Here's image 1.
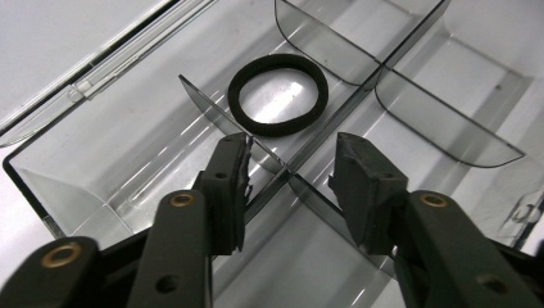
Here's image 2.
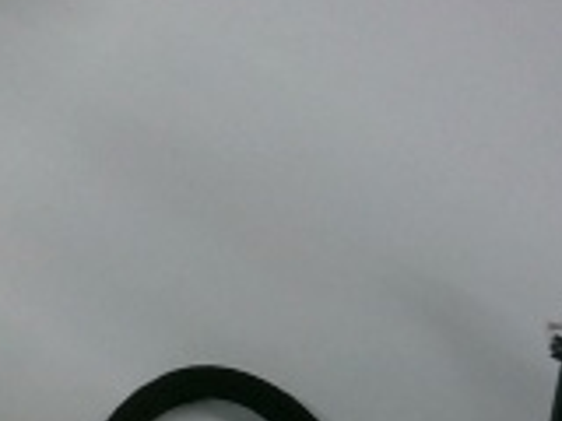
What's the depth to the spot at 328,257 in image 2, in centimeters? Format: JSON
{"result_cm": 15.0}
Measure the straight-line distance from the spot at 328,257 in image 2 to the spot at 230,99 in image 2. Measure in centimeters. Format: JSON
{"result_cm": 4.2}
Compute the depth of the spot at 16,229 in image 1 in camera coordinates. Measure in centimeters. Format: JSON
{"result_cm": 12.1}
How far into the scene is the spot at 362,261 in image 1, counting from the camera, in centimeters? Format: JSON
{"result_cm": 11.0}
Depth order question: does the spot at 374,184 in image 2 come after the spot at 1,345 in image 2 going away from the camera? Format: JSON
{"result": true}
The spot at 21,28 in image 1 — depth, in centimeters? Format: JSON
{"result_cm": 16.2}
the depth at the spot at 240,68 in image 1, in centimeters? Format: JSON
{"result_cm": 14.4}
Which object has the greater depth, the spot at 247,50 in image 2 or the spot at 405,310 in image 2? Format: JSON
{"result": "spot at 247,50 in image 2"}
